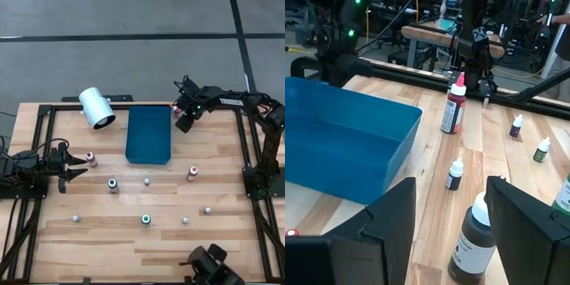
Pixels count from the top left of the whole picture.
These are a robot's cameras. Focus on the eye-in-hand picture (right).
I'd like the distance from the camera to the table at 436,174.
Around 39.3 centimetres

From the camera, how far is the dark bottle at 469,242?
Around 21.8 centimetres

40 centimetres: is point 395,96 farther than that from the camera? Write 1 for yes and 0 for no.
1

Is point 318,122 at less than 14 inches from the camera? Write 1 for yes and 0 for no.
0

